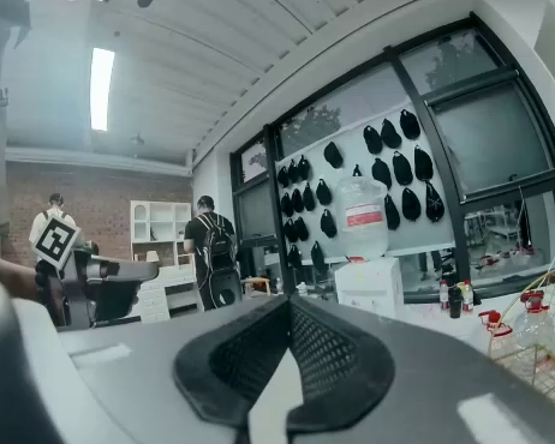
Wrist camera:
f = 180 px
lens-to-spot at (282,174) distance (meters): 2.12
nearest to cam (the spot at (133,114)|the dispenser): dispenser
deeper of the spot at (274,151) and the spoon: can't see any spoon
